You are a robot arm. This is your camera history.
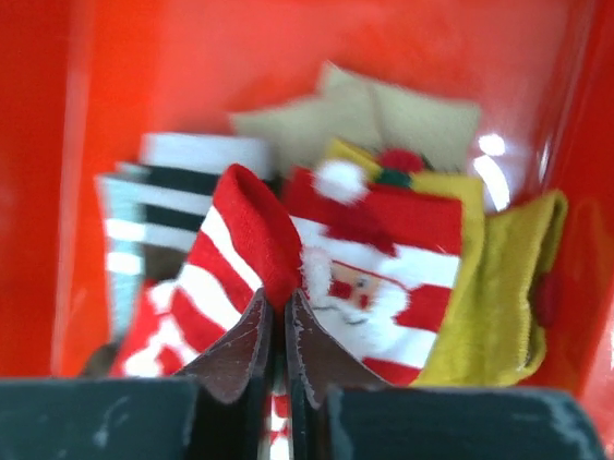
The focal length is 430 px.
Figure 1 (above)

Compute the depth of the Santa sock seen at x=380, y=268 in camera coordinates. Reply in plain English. The scene depth at the Santa sock seen at x=380, y=268 is 16.8 centimetres.
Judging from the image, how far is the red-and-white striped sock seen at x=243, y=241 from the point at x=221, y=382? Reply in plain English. Between the red-and-white striped sock seen at x=243, y=241 and the point at x=221, y=382, the distance is 8.2 centimetres.
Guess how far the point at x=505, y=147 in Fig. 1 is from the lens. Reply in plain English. Along the camera's viewing axis, the point at x=505, y=147 in Fig. 1 is 18.2 centimetres out.
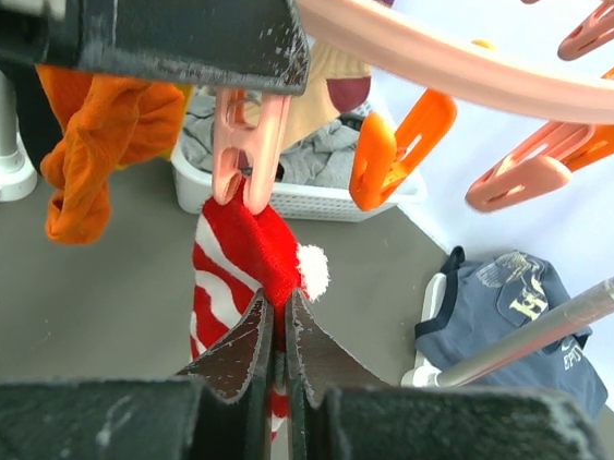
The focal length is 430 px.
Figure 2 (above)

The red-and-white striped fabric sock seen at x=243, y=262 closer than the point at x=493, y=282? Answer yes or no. yes
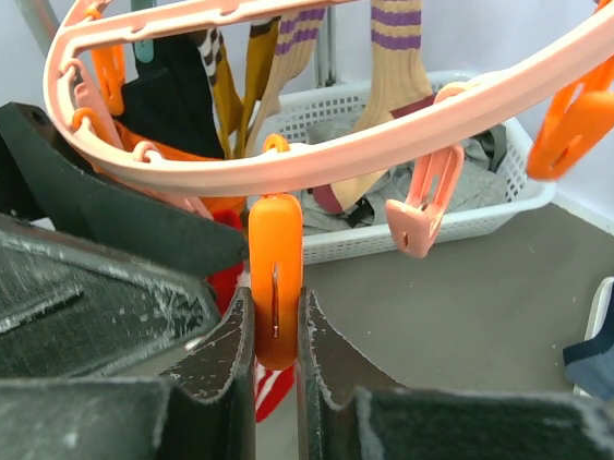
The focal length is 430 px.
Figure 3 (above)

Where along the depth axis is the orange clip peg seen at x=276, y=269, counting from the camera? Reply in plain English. The camera's distance to the orange clip peg seen at x=276, y=269 comes out to 12.6 centimetres.
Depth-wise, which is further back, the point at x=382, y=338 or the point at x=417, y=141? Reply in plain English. For the point at x=382, y=338 versus the point at x=417, y=141, the deeper object is the point at x=382, y=338.
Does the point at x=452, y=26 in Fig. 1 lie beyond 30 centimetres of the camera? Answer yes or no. no
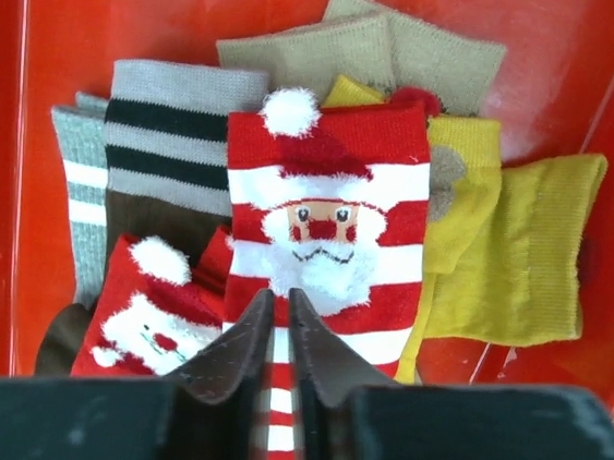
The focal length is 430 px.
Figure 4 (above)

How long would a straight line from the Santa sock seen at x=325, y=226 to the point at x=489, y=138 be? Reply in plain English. The Euclidean distance from the Santa sock seen at x=325, y=226 to the point at x=489, y=138 measures 7.1 centimetres.
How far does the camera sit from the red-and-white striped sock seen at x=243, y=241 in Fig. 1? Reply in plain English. Relative to the camera, the red-and-white striped sock seen at x=243, y=241 in Fig. 1 sits at a depth of 15.0 centimetres.
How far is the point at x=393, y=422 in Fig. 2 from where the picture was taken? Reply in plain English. The point at x=393, y=422 in Fig. 2 has a depth from the camera of 3.2 centimetres.
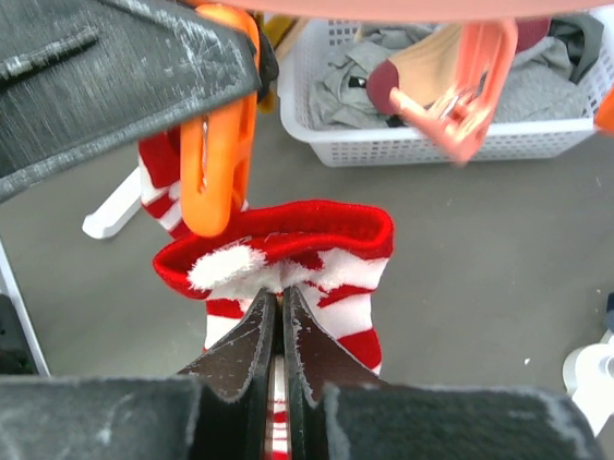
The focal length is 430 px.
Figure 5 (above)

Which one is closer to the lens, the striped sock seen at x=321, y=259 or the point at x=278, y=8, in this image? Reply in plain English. Of the striped sock seen at x=321, y=259 and the point at x=278, y=8, the one in front from the camera's view is the point at x=278, y=8.
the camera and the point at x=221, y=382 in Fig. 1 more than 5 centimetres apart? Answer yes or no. yes
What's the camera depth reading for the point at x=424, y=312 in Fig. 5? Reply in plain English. The z-distance from the camera to the point at x=424, y=312 in Fig. 5 is 43.4 centimetres.
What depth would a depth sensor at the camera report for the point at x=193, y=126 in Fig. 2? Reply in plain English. From where the picture was taken, the point at x=193, y=126 in Fig. 2 is about 50.2 centimetres away.
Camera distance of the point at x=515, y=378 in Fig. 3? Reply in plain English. From the lens, the point at x=515, y=378 in Fig. 3 is about 46.5 centimetres away.
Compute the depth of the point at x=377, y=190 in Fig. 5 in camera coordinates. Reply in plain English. The camera's distance to the point at x=377, y=190 in Fig. 5 comes out to 50.3 centimetres.
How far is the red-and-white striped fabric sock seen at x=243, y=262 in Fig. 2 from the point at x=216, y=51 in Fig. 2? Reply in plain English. The estimated distance from the point at x=216, y=51 in Fig. 2 to the red-and-white striped fabric sock seen at x=243, y=262 in Fig. 2 is 7.1 centimetres.
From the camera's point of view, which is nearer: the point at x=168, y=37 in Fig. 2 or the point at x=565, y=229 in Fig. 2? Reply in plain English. Checking the point at x=168, y=37 in Fig. 2 against the point at x=565, y=229 in Fig. 2, the one with less depth is the point at x=168, y=37 in Fig. 2.
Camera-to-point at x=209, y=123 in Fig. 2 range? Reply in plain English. Judging by eye, the point at x=209, y=123 in Fig. 2 is 50.4 centimetres from the camera.
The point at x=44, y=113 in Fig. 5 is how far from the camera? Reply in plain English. The point at x=44, y=113 in Fig. 5 has a depth from the camera of 9.8 centimetres.
